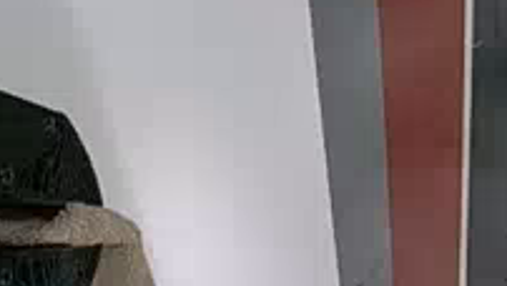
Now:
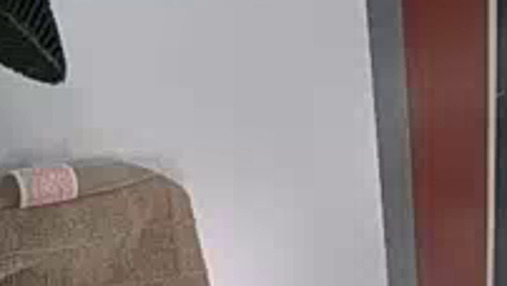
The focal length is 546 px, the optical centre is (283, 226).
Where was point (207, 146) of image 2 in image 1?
[134, 124]
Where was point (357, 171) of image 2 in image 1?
[299, 141]
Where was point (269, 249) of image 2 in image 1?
[207, 222]
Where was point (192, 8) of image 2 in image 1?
out of view
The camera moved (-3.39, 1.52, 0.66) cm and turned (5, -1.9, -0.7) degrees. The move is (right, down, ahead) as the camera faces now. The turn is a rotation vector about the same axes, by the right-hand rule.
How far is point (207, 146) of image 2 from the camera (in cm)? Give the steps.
Same point in image 1: (134, 124)
Lens distortion: small
Corrected for the turn = (134, 124) rotated by (-5, 1.9, 0.7) degrees = (156, 172)
Disparity in x = 156 - 207 = -51 px
Pixels from centre = 156 - 283 = -127 px
Depth = (focal length * move right - pixels from centre * move ahead) / disparity = (546 * (-3.39) - (-127) * 0.66) / (-51) = (-1850.94 - (-83.82)) / (-51) = -1767.12 / (-51) = 34.6 cm
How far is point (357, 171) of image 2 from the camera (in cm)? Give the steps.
Same point in image 1: (299, 141)
Lens distortion: small
Corrected for the turn = (299, 141) rotated by (-5, 1.9, 0.7) degrees = (318, 189)
Disparity in x = 318 - 357 = -39 px
Pixels from centre = 318 - 283 = 35 px
Depth = (focal length * move right - pixels from centre * move ahead) / disparity = (546 * (-3.39) - 35 * 0.66) / (-39) = (-1850.94 - 23.1) / (-39) = -1874.04 / (-39) = 48.1 cm
